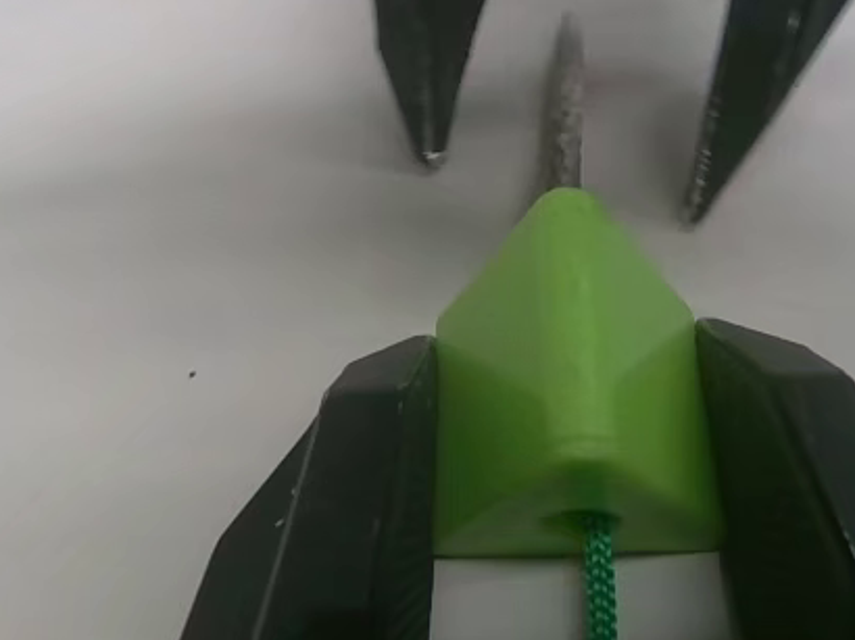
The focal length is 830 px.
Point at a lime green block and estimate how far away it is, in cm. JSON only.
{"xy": [570, 403], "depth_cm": 7.3}
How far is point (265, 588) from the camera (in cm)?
6.1
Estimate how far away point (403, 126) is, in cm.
12.9
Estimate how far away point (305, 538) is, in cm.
6.2
